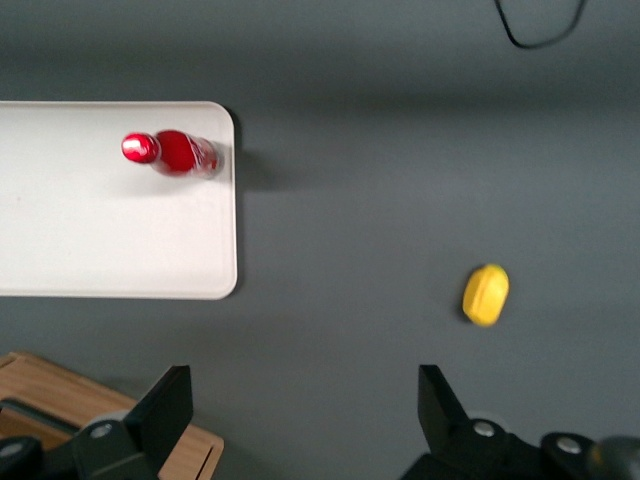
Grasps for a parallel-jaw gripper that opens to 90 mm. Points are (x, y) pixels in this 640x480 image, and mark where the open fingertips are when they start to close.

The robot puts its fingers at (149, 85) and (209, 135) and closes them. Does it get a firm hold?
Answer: No

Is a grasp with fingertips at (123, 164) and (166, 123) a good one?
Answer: Yes

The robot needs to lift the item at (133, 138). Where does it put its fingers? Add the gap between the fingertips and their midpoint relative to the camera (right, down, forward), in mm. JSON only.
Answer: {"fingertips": [[139, 183], [177, 128]], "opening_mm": 66, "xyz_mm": [-162, -82, 373]}

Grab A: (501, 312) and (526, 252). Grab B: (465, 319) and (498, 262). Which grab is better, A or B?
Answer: B

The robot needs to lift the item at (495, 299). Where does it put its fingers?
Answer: [[469, 320], [496, 262]]

